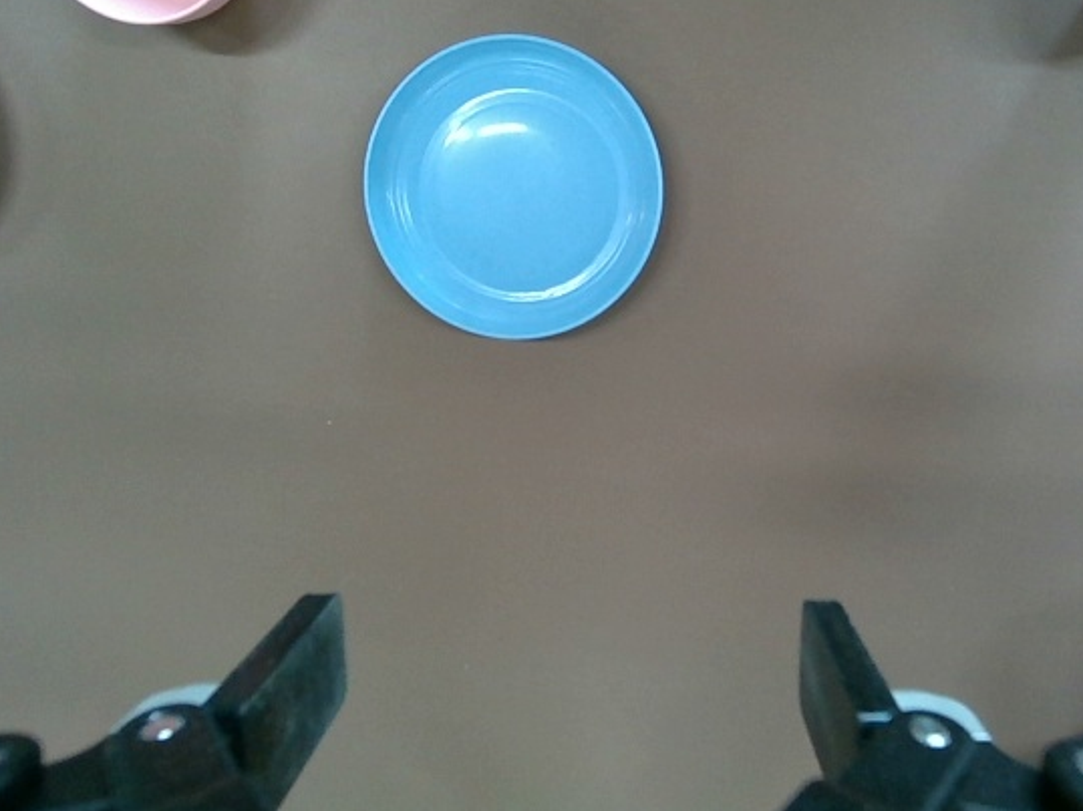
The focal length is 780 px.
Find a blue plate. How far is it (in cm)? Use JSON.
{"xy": [512, 155], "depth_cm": 53.1}
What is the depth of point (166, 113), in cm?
53.5
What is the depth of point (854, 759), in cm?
10.4
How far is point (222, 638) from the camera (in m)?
0.609
